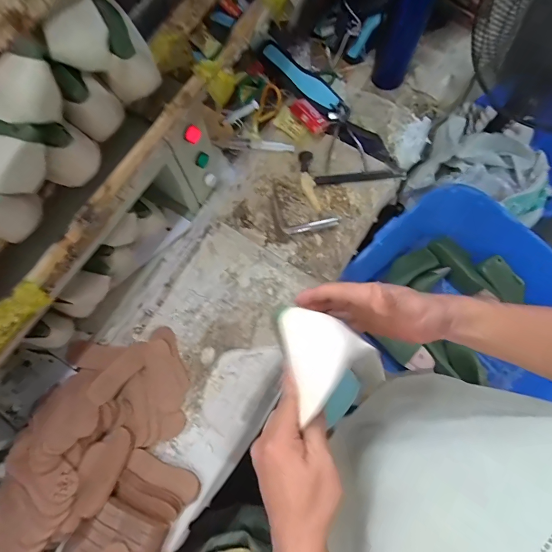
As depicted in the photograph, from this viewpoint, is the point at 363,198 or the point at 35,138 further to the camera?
the point at 363,198

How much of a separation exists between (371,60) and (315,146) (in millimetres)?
261

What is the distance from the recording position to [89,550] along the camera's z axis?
58.2 centimetres

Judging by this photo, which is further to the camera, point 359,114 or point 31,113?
point 359,114

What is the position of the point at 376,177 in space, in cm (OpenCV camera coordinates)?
(22.5, -22.2, 78.7)

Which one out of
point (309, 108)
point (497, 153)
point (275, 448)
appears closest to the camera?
point (275, 448)

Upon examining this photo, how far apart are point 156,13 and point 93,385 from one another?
76.5 cm

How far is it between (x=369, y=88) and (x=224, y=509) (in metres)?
1.05

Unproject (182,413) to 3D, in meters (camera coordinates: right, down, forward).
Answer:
(-0.179, 0.265, 0.675)

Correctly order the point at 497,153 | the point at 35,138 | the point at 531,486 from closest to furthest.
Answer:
1. the point at 531,486
2. the point at 35,138
3. the point at 497,153

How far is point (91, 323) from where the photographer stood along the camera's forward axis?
727mm

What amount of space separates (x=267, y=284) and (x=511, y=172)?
0.72 metres

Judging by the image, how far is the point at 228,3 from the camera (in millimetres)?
808

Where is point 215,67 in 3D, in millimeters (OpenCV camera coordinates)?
(-92, -319, 536)

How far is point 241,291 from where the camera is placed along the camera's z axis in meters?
0.73

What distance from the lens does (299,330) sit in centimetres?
31.6

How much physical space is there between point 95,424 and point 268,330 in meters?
0.35

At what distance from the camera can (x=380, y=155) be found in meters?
0.80

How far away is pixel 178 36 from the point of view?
529 millimetres

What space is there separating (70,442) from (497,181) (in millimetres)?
1098

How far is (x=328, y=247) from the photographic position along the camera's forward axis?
2.488 ft

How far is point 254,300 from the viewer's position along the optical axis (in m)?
0.72

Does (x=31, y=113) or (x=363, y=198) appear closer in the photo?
(x=31, y=113)
